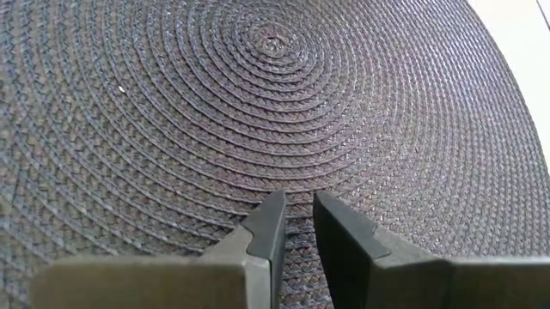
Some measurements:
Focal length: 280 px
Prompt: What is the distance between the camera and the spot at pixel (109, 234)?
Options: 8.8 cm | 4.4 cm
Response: 8.8 cm

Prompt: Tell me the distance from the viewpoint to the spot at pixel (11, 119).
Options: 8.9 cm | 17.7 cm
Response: 8.9 cm

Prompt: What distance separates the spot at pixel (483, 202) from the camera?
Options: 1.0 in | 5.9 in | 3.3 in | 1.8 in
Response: 5.9 in

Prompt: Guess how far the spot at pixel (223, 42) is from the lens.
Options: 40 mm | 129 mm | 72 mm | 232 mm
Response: 129 mm

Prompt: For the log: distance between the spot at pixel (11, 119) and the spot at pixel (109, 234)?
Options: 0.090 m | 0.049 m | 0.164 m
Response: 0.049 m

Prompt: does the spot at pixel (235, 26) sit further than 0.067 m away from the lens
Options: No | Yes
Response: Yes

